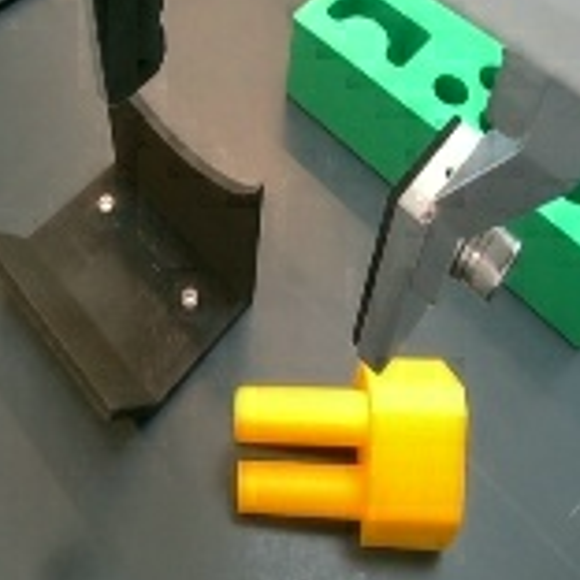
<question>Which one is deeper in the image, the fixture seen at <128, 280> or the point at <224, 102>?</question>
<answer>the point at <224, 102></answer>
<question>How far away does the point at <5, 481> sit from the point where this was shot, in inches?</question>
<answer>about 10.9in</answer>
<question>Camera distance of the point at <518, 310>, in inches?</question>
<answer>about 14.4in</answer>
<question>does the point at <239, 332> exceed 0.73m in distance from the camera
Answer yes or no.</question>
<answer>no</answer>
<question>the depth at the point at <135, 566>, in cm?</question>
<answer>about 26.9cm</answer>
